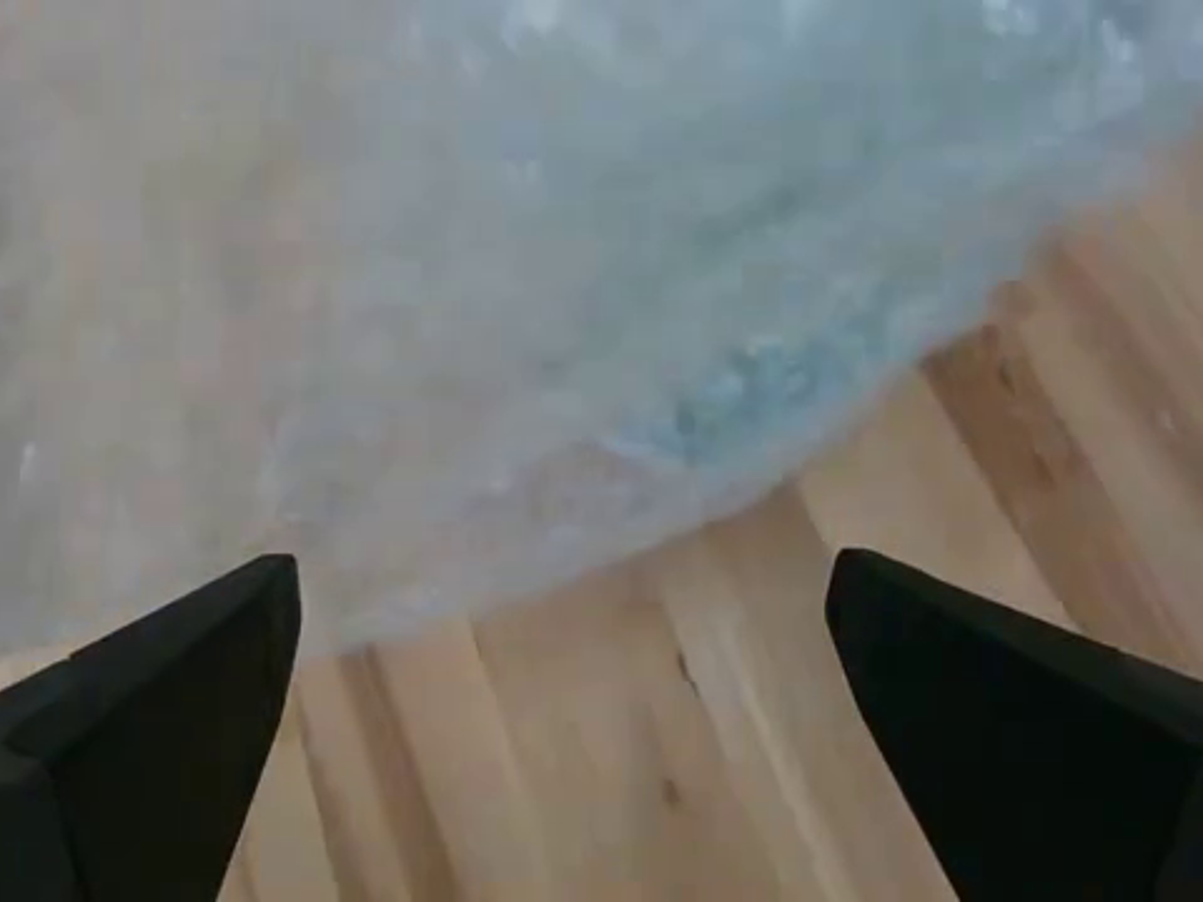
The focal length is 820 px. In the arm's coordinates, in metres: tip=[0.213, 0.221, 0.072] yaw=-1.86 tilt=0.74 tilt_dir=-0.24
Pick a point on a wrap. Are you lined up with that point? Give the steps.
Wrap: pixel (454, 279)
Where the gripper would land, going straight down: (563, 668)
Error right in the image ≈ -0.027 m
Error up in the image ≈ 0.104 m
Image right, in the arm's axes = (cos(yaw), sin(yaw)) = (cos(-1.86), sin(-1.86)) = (-0.285, -0.958)
Image up, in the arm's axes = (-sin(yaw), cos(yaw)) = (0.958, -0.285)
Move = error right × image right + error up × image up = -0.027 × (-0.285, -0.958) + 0.104 × (0.958, -0.285) = (0.107, -0.004) m
Goal = tip + move = (0.213, 0.221) + (0.107, -0.004) = (0.320, 0.217) m
Distance to move = √(0.107² + (-0.004)²) = 0.107 m
Lined up (within 0.02 m)? 0.107 ≥ 0.02, so no
